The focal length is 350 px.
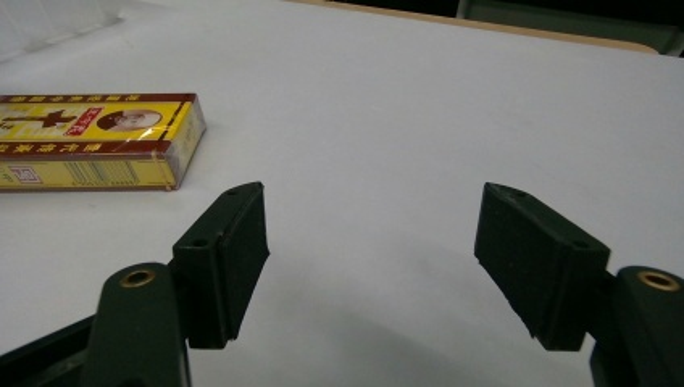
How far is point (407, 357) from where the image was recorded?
117 mm

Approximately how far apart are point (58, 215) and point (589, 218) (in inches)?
9.80

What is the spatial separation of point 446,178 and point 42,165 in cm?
19.6

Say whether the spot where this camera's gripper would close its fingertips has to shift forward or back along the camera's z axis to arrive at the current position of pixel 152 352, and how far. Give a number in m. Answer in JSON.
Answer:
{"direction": "back", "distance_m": 0.066}

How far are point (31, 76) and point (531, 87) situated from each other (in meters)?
0.38

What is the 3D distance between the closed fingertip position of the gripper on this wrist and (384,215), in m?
0.05

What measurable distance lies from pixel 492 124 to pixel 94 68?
307 millimetres

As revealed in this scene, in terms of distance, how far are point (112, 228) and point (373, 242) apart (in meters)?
0.12

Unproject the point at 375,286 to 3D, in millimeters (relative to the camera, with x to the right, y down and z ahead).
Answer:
(13, 36, 137)

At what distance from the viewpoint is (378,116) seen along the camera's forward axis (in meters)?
0.23

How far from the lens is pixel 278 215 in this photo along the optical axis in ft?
0.54

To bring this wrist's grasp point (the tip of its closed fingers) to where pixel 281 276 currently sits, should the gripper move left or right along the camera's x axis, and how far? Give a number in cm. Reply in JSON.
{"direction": "left", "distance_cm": 3.3}

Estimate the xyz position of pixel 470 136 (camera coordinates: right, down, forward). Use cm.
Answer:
(7.7, -3.4, 21.0)

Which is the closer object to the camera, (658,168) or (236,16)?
(658,168)

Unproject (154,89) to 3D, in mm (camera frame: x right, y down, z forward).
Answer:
(-137, -76, 255)

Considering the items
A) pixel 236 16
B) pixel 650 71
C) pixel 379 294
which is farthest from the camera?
pixel 236 16

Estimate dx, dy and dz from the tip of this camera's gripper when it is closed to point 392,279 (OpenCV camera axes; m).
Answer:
(0.011, 0.028, 0.026)

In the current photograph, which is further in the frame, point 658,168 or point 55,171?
point 658,168

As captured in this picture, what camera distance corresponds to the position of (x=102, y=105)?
19.1cm

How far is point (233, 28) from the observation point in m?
0.35

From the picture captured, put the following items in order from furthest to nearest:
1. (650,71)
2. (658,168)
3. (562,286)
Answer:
(650,71), (658,168), (562,286)

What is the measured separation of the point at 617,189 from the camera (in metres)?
0.17

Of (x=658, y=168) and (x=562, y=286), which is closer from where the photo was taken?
(x=562, y=286)

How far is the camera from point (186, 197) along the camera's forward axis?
0.568ft

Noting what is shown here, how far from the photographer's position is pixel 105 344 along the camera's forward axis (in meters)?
0.05

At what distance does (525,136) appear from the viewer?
210 mm

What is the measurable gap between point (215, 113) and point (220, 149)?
4.1 centimetres
